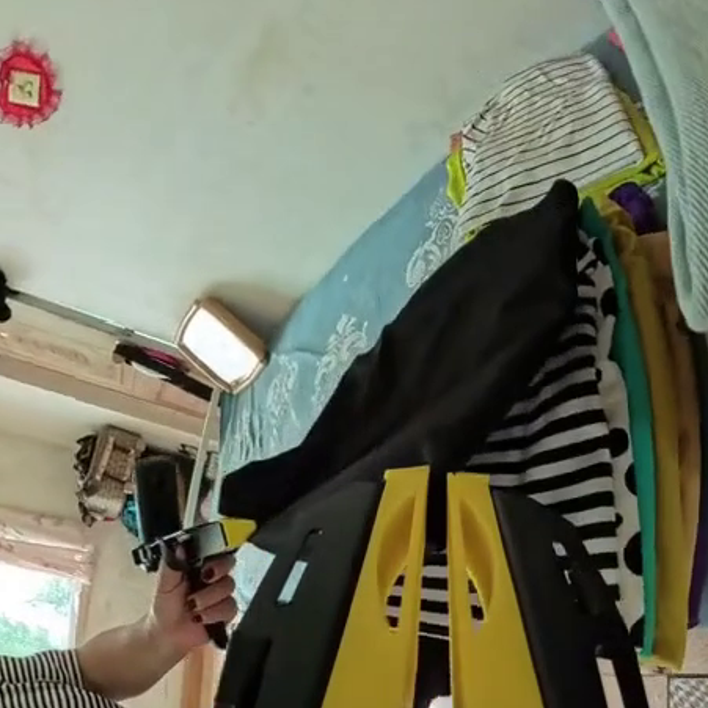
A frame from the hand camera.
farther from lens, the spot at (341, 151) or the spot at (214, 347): spot at (214, 347)
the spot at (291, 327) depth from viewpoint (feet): 5.3
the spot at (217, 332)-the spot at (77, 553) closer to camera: spot at (217, 332)
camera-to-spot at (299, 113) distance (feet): 3.4
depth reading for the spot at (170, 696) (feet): 9.4
